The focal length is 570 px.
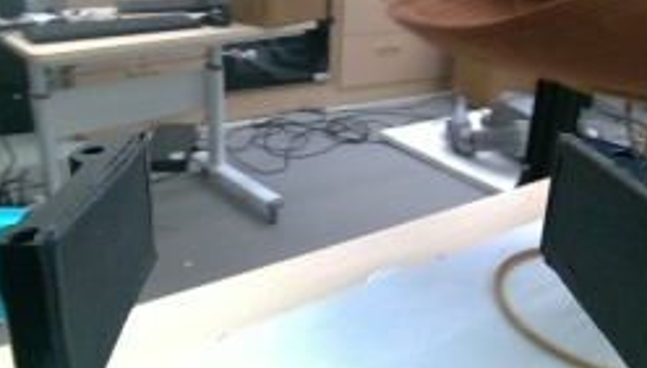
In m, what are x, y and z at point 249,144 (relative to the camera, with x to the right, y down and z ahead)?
(-0.333, -0.176, 2.500)

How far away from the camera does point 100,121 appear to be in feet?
5.754

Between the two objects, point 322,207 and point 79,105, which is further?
point 322,207

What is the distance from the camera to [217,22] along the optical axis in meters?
1.496

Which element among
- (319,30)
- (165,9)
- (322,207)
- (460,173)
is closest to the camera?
(165,9)

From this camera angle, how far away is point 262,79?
2777mm

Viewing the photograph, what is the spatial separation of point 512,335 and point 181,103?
1686 millimetres

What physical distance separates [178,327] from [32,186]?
1767 mm

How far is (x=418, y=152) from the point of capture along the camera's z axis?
237.9cm

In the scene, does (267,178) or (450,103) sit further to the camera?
(450,103)

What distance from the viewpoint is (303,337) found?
1.286 ft

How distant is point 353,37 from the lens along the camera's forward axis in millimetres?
2908

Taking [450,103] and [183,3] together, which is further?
[450,103]

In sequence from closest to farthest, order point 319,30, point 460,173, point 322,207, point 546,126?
point 546,126, point 322,207, point 460,173, point 319,30

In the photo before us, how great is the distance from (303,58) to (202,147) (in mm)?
856

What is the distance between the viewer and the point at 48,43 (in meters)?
1.259

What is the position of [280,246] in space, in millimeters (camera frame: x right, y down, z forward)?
(-134, 188, 1745)

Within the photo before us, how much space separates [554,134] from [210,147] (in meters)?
1.177

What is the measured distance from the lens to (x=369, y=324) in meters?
0.408

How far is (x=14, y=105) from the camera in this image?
2.416m

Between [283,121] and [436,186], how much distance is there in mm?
935

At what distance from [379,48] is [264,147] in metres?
0.958

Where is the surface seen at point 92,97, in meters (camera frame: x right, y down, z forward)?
(-0.714, -0.266, 1.700)
